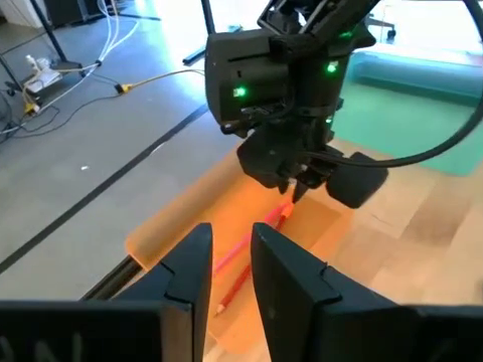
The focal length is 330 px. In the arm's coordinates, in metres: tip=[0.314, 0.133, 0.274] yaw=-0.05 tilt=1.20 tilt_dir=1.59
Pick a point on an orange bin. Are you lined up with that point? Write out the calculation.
Orange bin: at (225, 200)
Going straight down, the gripper lands: below the picture
Error right in the picture ≈ -0.022 m
Error up in the picture ≈ 0.291 m
Picture right, in the arm's axes = (cos(yaw), sin(yaw)) = (cos(-0.05), sin(-0.05)) = (0.999, -0.050)
Picture up, in the arm's axes = (-sin(yaw), cos(yaw)) = (0.050, 0.999)
Move = error right × picture right + error up × picture up = -0.022 × (0.999, -0.050) + 0.291 × (0.050, 0.999) = (-0.007, 0.292) m
Goal = tip + move = (0.314, 0.133) + (-0.007, 0.292) = (0.307, 0.425) m
Length of the move = √((-0.007)² + 0.292²) = 0.292 m
Lined up (within 0.02 m)? 0.292 ≥ 0.02, so no
